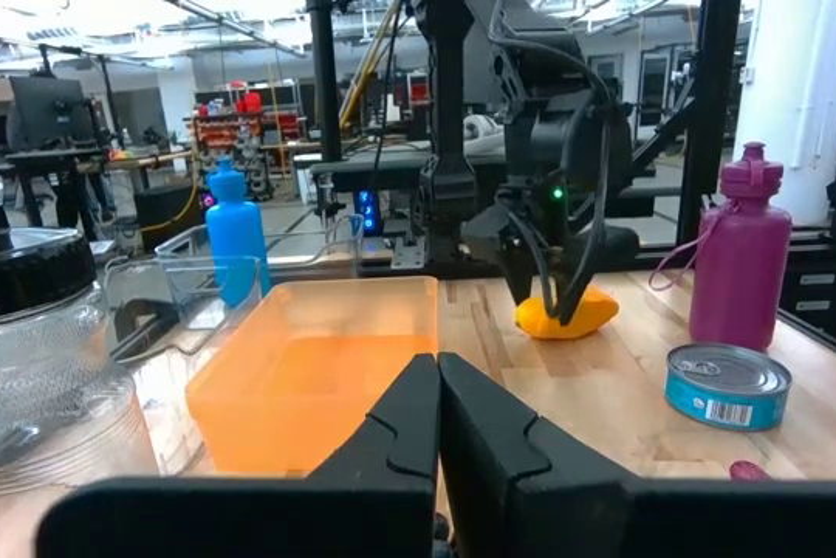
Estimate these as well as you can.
### Say someone nudges the orange tray at (279,411) straight toward the middle of the picture. Would it slide right or left?
right

### Sorting detections by x descending, would the orange tray at (279,411) come after or before an object sitting exactly at the image centre?
after

